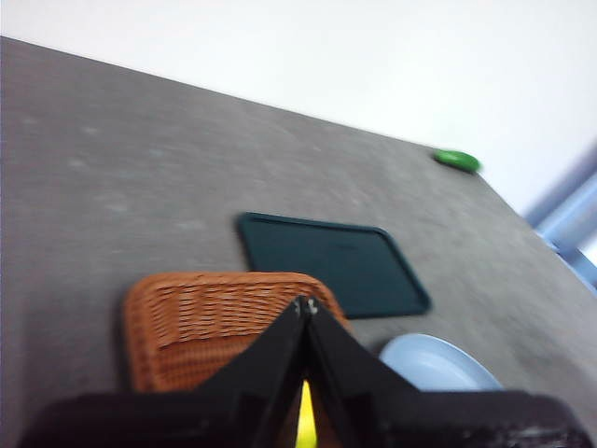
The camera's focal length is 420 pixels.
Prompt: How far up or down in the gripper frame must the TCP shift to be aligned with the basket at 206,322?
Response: down: 141mm

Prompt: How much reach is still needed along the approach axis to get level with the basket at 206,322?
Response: about 207mm

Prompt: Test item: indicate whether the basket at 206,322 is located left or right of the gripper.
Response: left

